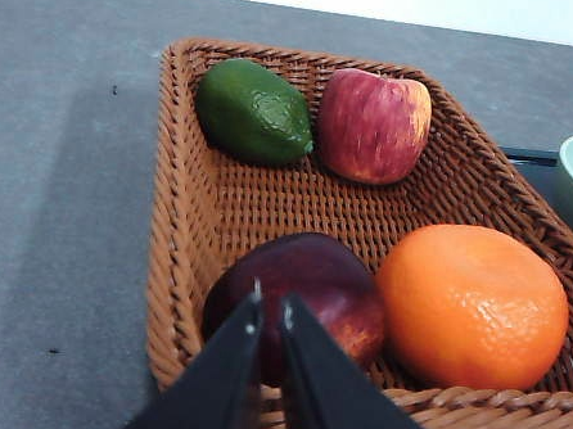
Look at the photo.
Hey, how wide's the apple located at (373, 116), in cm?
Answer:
The apple located at (373, 116) is approximately 6.8 centimeters in width.
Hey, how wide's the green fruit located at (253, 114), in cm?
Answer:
The green fruit located at (253, 114) is approximately 5.7 centimeters in width.
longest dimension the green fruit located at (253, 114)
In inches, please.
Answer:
Tip to tip, the green fruit located at (253, 114) measures about 3.2 inches.
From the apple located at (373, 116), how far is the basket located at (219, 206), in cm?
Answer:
The straight-line distance between the apple located at (373, 116) and the basket located at (219, 206) is 10.4 centimeters.
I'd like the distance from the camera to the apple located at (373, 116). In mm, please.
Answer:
From where the picture was taken, the apple located at (373, 116) is about 340 millimeters away.
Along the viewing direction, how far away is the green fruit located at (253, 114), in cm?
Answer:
Measured from the camera, the green fruit located at (253, 114) is 34.8 centimeters away.
